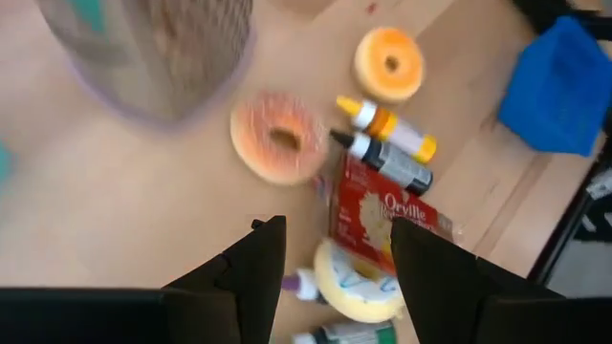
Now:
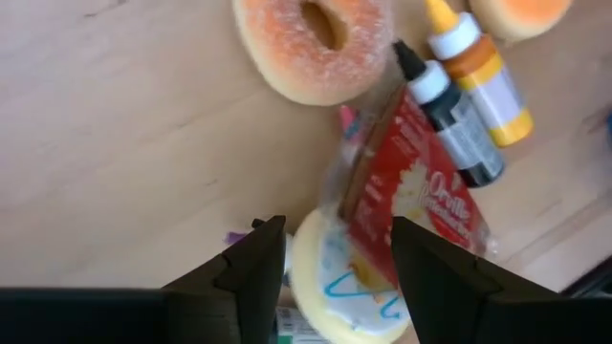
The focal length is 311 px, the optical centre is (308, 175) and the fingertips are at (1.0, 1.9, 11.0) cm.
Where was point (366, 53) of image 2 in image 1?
[314, 144]
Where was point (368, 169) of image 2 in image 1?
[338, 206]
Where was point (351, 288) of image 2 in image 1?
[356, 279]
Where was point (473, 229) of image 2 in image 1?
[432, 222]
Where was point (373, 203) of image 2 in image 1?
[346, 223]
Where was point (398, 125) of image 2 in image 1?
[348, 176]
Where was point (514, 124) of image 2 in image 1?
[425, 147]
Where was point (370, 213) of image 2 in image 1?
[347, 229]
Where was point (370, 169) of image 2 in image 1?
[339, 205]
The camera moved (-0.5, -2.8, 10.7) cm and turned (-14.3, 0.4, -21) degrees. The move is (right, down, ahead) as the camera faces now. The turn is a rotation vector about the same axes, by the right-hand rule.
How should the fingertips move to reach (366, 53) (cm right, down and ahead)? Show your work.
In image 1: (314, 144)
Lens distortion: small
With the camera's turn undone = (314, 144) rotated by (14.3, -0.4, 21) degrees = (338, 68)
Shift in x = 338 - 366 = -28 px
Pixels from centre = 338 - 308 = 30 px
Depth = (focal length · move right - pixels from centre · move ahead) / shift = (311 · (-0.5) - 30 · 10.7) / (-28) = (-155.5 - 321) / (-28) = -476.5 / (-28) = 17.0 cm
Right of the camera = (x - centre x) · depth / focal length = (366 - 308) · 17.0 / 311 = 3.2 cm
Down from the camera = (y - centre y) · depth / focal length = (53 - 175) · 17.0 / 311 = -6.7 cm
From the fingertips = (right, down, depth) - fingertips = (3.2, -6.7, 17.0) - (1.0, 1.9, 11.0) = (2.2, -8.6, 6.0) cm
Is that point where the fingertips would close? no
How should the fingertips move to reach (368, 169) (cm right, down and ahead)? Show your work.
In image 1: (338, 206)
Lens distortion: small
With the camera's turn undone = (338, 206) rotated by (14.3, -0.4, 21) degrees = (337, 138)
Shift in x = 337 - 368 = -31 px
Pixels from centre = 337 - 308 = 29 px
Depth = (focal length · move right - pixels from centre · move ahead) / shift = (311 · (-0.5) - 29 · 10.7) / (-31) = (-155.5 - 310.3) / (-31) = -465.8 / (-31) = 15.0 cm
Right of the camera = (x - centre x) · depth / focal length = (368 - 308) · 15.0 / 311 = 2.9 cm
Down from the camera = (y - centre y) · depth / focal length = (169 - 175) · 15.0 / 311 = -0.3 cm
From the fingertips = (right, down, depth) - fingertips = (2.9, -0.3, 15.0) - (1.0, 1.9, 11.0) = (1.9, -2.2, 4.0) cm
Is that point where the fingertips would close? no
